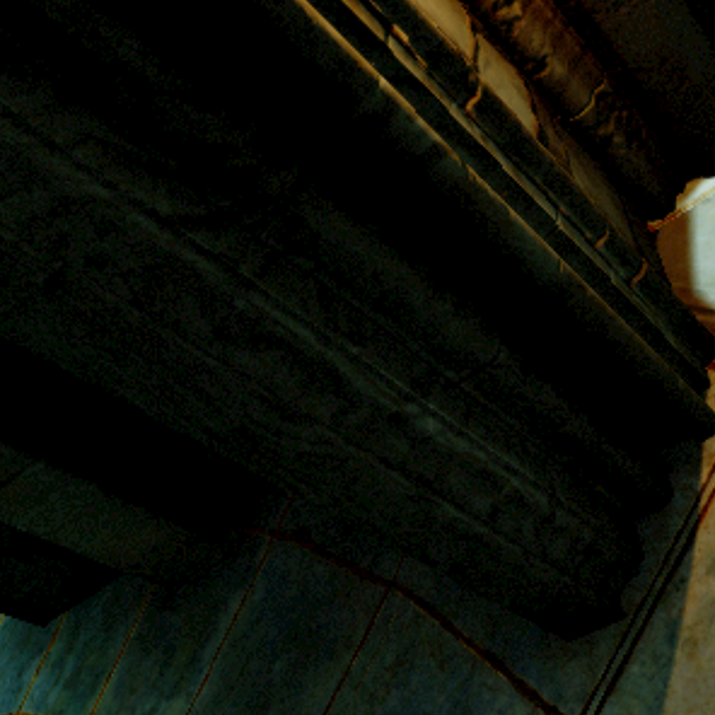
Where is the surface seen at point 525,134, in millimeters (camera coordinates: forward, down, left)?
(1750, -535, -406)

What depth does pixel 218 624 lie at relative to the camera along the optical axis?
3504mm

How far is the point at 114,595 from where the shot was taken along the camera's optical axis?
4320mm

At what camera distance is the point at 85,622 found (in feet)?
14.4

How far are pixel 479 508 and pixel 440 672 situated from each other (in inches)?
35.4

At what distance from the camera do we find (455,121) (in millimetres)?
1622

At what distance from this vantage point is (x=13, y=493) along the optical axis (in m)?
3.52

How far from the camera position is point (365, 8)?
59.9 inches

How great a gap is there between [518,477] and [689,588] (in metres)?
0.59

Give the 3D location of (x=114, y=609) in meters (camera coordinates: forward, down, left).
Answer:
(4.24, 1.19, 1.13)

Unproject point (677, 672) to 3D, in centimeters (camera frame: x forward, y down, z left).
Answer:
(191, 77, -80)

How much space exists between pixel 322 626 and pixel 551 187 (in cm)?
190

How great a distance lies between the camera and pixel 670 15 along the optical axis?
2211mm

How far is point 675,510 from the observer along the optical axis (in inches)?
83.4

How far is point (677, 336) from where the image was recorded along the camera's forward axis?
7.14 ft

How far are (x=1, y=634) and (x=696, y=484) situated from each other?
4334 mm
